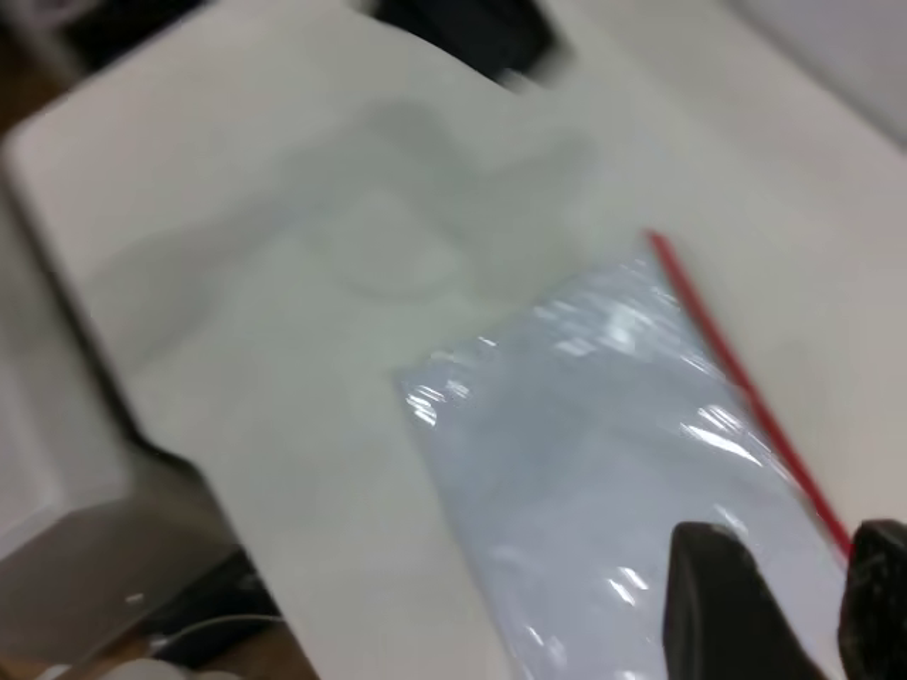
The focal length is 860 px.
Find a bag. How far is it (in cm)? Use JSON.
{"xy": [611, 425], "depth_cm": 62.8}
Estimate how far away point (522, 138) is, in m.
0.750
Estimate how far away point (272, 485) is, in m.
0.662
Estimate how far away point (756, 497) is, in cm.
58.9
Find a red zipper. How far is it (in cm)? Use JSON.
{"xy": [737, 374], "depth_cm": 62.4}
